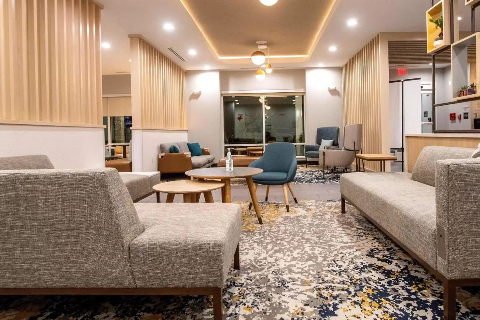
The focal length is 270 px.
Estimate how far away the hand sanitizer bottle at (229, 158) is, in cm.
302.5
